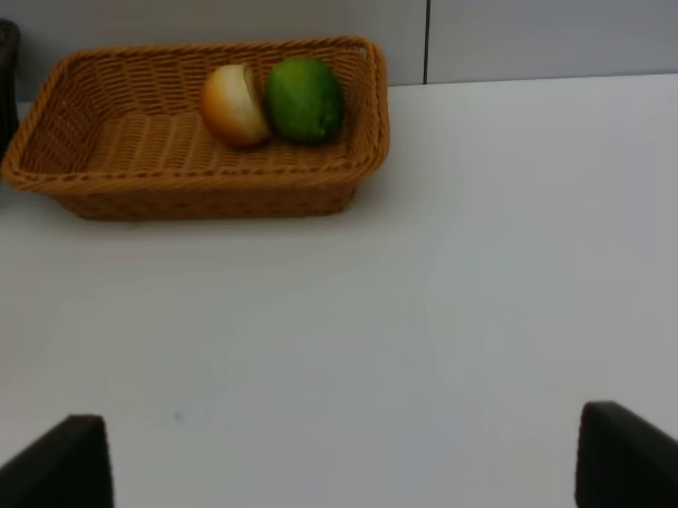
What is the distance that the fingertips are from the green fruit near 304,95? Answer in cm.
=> about 43.6 cm
